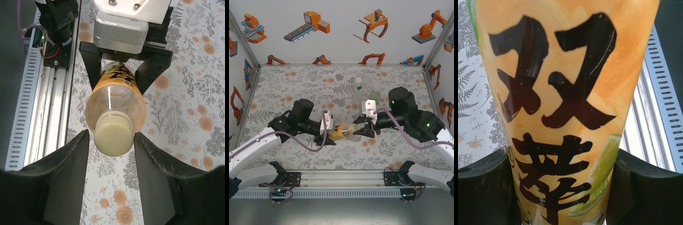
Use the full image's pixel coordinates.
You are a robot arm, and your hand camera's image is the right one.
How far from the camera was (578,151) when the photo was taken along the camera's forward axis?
0.222ft

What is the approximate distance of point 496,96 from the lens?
63 millimetres

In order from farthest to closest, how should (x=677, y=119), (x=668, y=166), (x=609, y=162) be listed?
(x=677, y=119), (x=668, y=166), (x=609, y=162)

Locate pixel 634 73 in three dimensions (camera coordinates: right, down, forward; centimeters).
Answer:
(2.0, -1.2, 5.9)

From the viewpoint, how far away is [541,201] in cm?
7.9

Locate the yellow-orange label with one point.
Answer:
[563,94]

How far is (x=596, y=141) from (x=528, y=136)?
25mm

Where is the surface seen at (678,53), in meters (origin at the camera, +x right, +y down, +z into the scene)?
(0.222, -0.121, 0.386)

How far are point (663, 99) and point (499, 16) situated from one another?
0.369 m

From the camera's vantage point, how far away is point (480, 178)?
0.197ft

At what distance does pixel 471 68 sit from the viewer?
0.371m

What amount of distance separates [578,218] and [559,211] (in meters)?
0.012

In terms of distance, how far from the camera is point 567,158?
0.068 m

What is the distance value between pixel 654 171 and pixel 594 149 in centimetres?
2.6

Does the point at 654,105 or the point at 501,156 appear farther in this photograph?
the point at 654,105

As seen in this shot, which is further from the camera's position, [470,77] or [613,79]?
[470,77]

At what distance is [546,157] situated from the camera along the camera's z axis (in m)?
0.068

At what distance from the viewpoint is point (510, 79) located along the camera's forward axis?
0.181ft
